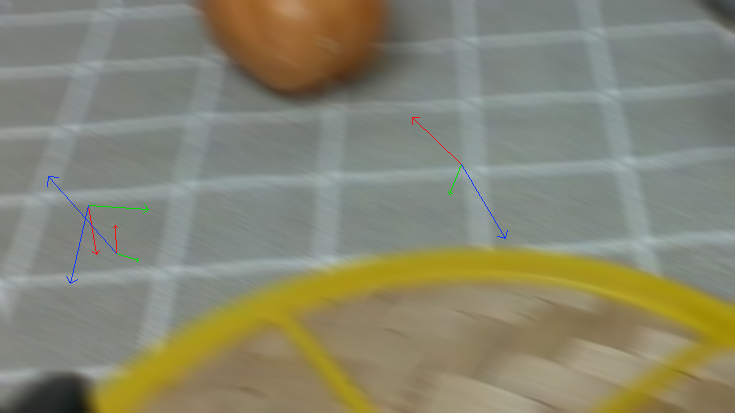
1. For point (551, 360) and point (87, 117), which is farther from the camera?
Point (87, 117) is further away.
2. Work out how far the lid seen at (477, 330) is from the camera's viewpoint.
It's 12.3 inches away.
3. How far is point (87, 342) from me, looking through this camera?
Point (87, 342) sits about 13.8 inches away.
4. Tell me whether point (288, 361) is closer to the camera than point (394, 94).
Yes.
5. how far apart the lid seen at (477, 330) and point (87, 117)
approx 7.3 inches
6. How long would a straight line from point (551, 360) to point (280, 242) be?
The distance is about 4.1 inches.
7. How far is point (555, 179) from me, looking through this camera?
Close to 15.2 inches.
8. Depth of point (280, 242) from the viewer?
Approximately 14.8 inches.
